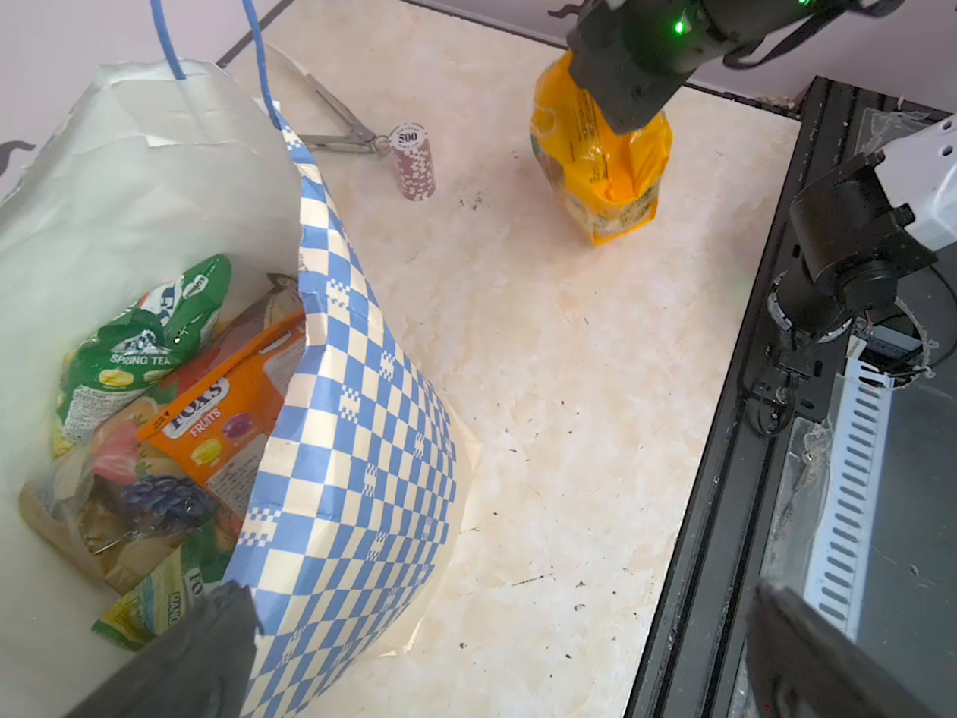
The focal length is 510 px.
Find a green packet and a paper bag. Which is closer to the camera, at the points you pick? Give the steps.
Green packet: pixel (133, 354), depth ≈ 32.6 cm
Paper bag: pixel (357, 456), depth ≈ 20.2 cm
Compare the depths: 20.2 < 32.6
Closer: paper bag
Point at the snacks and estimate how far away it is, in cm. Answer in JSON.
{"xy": [126, 490], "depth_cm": 31.2}
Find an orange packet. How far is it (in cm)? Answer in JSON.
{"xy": [213, 418], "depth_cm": 29.8}
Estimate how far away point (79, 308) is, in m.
0.34
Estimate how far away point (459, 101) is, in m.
0.64
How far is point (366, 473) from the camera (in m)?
0.21
